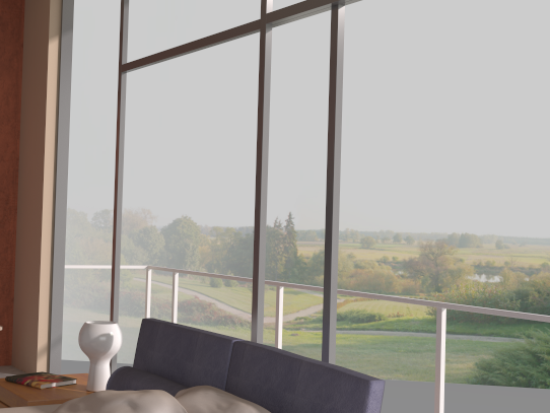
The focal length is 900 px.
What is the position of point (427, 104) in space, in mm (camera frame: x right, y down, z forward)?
(3809, -2575, 22998)

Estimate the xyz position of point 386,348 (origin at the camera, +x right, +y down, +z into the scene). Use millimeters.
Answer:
(2763, 3560, 22936)

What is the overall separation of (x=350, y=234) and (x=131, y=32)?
786 cm

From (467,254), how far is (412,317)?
2065 mm

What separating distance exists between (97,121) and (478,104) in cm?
981

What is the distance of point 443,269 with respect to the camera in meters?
22.9

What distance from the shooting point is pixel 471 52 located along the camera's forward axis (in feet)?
75.3

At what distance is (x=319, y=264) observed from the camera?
23.1 meters

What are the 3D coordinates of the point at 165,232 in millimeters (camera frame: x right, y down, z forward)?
(-2869, 695, 23518)

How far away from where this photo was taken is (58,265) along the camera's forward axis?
6.46 metres

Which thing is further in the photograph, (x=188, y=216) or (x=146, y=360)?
(x=188, y=216)

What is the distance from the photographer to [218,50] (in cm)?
2351

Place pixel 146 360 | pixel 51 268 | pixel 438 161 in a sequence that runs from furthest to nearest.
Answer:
pixel 438 161 → pixel 51 268 → pixel 146 360

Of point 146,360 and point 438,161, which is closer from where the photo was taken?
point 146,360

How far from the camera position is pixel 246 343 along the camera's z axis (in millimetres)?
3553

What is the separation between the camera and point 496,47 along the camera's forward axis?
22883 millimetres

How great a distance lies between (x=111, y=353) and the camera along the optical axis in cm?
443

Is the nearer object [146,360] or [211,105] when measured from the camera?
[146,360]

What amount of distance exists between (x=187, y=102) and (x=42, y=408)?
19.9m

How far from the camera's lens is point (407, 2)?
23.1 m

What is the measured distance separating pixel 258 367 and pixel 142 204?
2045cm

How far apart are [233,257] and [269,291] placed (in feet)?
4.18

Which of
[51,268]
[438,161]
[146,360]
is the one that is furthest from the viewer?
[438,161]
